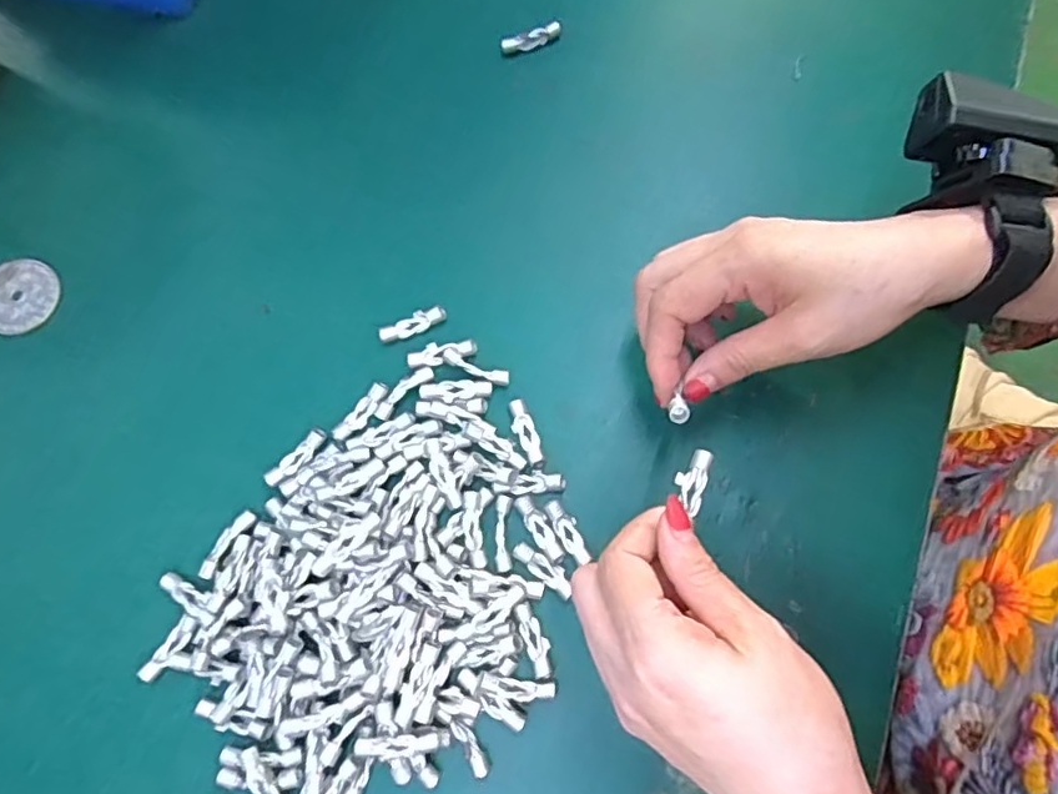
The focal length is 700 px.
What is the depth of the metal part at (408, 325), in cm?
36.7
